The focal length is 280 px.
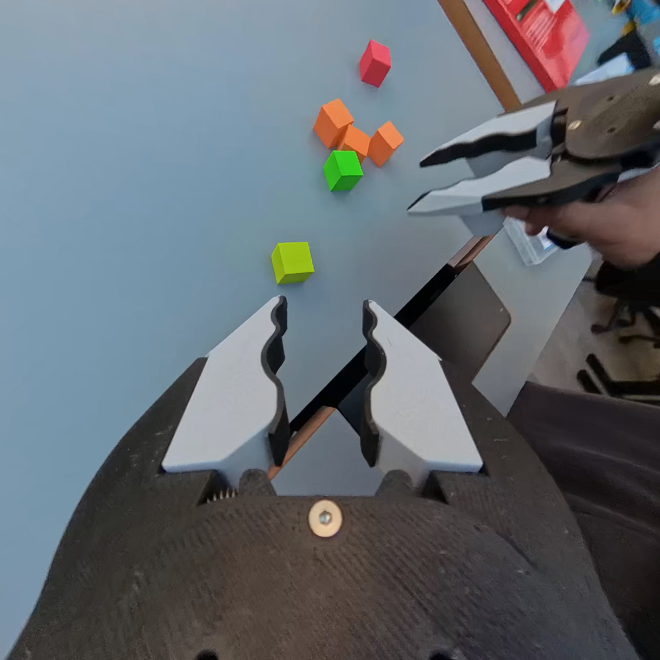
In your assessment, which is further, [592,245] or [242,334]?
[592,245]

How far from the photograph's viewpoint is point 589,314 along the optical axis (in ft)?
6.51

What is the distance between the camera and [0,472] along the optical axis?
0.498 feet

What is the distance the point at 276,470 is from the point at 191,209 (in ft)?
0.70

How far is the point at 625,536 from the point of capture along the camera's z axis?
20.1 centimetres

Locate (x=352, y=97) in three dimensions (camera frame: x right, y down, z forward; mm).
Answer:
(25, -262, 313)

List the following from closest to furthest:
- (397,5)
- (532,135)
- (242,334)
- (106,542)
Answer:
1. (106,542)
2. (242,334)
3. (532,135)
4. (397,5)

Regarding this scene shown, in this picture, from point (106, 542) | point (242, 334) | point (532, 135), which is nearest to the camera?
point (106, 542)

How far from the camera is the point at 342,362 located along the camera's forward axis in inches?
9.76

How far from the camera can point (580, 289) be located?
6.536 ft

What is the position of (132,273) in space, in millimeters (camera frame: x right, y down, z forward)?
(-139, -40, 194)

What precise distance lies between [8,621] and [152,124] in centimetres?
32.3

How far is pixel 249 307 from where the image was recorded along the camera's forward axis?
8.83 inches

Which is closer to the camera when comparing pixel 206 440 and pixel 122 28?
pixel 206 440

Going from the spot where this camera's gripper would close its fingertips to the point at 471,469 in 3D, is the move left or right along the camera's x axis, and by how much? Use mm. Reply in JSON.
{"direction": "right", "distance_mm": 32}

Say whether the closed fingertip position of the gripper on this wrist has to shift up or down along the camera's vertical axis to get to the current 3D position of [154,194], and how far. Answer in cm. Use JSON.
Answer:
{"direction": "up", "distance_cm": 8.8}

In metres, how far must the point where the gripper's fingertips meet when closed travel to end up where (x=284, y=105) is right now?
0.24

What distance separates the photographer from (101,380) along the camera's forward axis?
177 millimetres

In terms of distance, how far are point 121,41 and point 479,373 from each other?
1.465ft

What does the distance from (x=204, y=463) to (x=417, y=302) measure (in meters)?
0.28

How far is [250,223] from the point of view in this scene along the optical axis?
23.7 cm

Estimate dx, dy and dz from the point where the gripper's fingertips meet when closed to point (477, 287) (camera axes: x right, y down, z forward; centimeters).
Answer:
(18.2, -3.8, 18.9)

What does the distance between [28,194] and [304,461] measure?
26.2 cm

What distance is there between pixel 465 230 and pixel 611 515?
30.5 centimetres

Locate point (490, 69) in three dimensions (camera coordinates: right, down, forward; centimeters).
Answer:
(25.1, -40.7, 43.3)

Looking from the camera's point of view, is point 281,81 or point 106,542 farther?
point 281,81

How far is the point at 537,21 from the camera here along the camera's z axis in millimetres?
483
